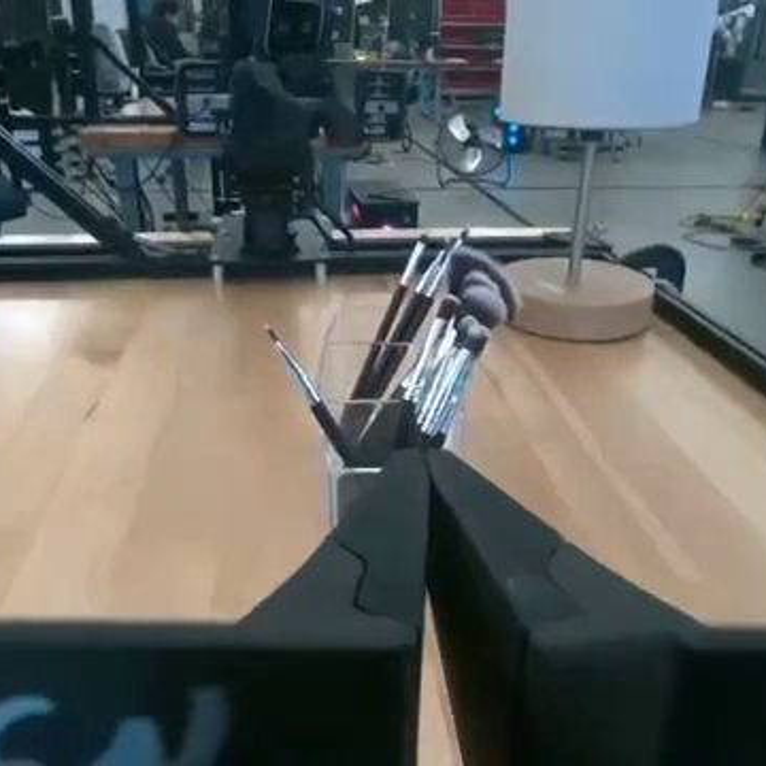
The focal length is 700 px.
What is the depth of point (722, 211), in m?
3.989
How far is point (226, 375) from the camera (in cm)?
53.9
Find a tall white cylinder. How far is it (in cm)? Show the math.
Pixel: (605, 56)
Endpoints: (505, 64), (707, 64)
Size in the image = 707 − 505 = 202 px
True size ≈ 14.9 cm
Depth = focal length × true size / size in the image = 700 × 14.9 / 202 = 51.6 cm
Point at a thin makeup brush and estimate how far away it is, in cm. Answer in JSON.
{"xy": [337, 439], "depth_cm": 32.8}
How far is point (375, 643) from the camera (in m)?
0.035
